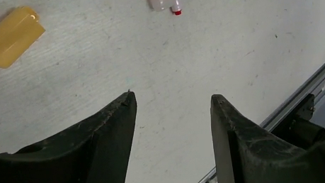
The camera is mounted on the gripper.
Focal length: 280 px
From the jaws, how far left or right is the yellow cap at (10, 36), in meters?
0.109 to the left

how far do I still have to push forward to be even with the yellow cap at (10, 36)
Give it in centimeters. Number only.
5.0

